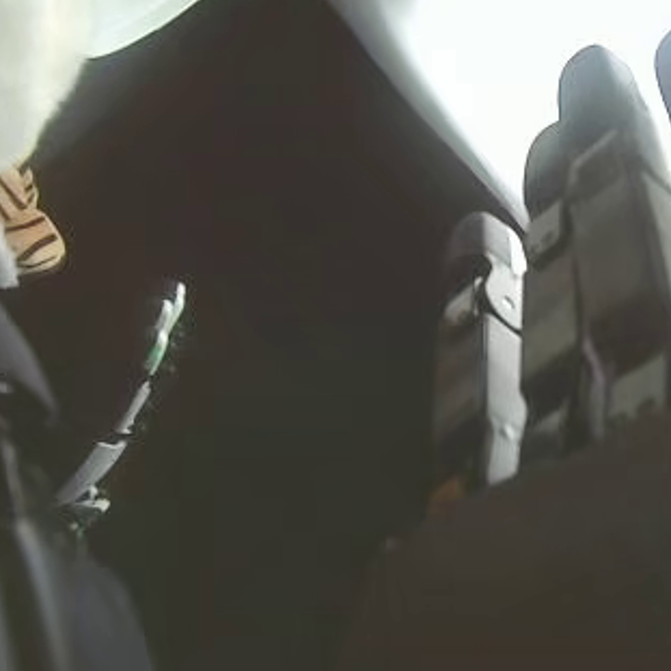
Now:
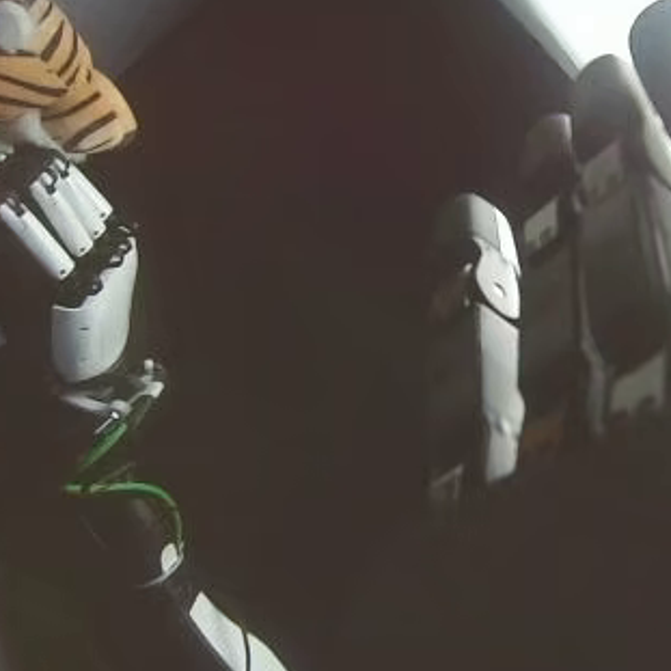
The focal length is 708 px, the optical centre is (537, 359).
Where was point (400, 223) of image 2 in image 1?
[318, 307]
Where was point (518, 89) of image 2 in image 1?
[431, 188]
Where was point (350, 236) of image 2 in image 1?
[267, 320]
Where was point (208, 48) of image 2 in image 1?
[129, 143]
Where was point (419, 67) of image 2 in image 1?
[339, 167]
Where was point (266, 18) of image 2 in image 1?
[190, 118]
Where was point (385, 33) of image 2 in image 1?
[306, 136]
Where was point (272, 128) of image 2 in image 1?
[192, 218]
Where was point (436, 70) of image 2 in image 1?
[355, 169]
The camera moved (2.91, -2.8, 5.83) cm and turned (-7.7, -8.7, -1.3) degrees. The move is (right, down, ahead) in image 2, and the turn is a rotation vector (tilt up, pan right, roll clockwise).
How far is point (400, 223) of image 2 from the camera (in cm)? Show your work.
Match in image 1: (318, 307)
Lens distortion: small
Corrected for the turn = (318, 307) rotated by (7.7, 8.7, 1.3) degrees = (431, 209)
Disparity in x = 431 - 400 = 31 px
Pixels from centre = 431 - 537 = -106 px
Depth = (focal length * move right - pixels from centre * move ahead) / disparity = (708 * 2.91 - (-106) * 5.83) / 31 = (2060.28 - (-617.98)) / 31 = 2678.26 / 31 = 86.4 cm
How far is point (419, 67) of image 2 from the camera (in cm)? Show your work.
Match in image 1: (339, 167)
Lens distortion: small
Corrected for the turn = (339, 167) rotated by (7.7, 8.7, 1.3) degrees = (450, 64)
Disparity in x = 450 - 419 = 31 px
Pixels from centre = 450 - 537 = -87 px
Depth = (focal length * move right - pixels from centre * move ahead) / disparity = (708 * 2.91 - (-87) * 5.83) / 31 = (2060.28 - (-507.21)) / 31 = 2567.49 / 31 = 82.8 cm
